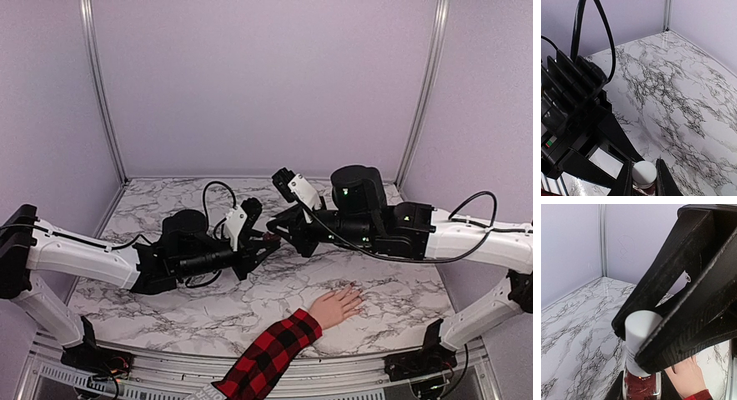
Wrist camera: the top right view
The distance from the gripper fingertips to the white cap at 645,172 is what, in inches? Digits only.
0.6

